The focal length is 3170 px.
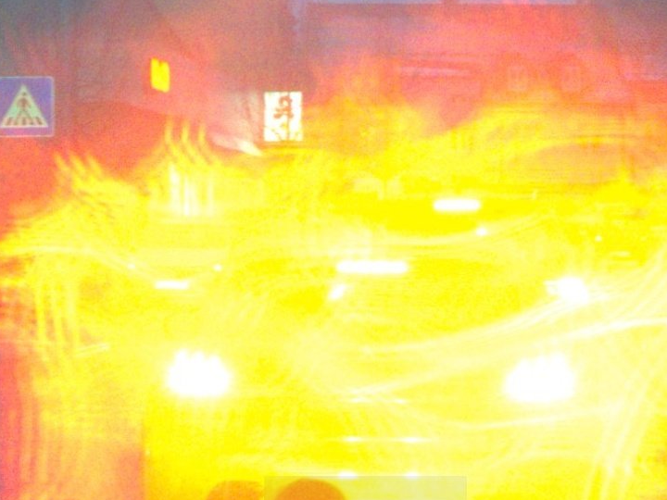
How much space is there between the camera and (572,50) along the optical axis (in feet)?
108

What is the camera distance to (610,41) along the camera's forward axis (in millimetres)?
32789

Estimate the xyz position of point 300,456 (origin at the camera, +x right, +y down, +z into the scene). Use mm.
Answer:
(-116, 720, 11161)

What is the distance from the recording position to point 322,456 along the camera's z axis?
36.5ft

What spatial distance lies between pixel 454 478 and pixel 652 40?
71.7 ft

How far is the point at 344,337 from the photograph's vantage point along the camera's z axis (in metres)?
11.1

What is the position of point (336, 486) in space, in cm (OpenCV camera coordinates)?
(1, 82, 1111)

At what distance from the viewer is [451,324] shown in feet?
37.0

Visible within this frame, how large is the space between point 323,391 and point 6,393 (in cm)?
2883

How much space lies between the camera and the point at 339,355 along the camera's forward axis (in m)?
11.2

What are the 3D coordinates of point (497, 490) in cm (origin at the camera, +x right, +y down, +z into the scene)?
(57, 83, 1110)

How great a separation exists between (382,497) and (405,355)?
0.51 m

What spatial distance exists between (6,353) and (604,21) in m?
10.4

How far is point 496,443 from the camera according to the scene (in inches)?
439

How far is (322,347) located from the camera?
36.5 ft

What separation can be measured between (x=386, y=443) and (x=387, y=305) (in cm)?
53

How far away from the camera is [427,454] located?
11.1m
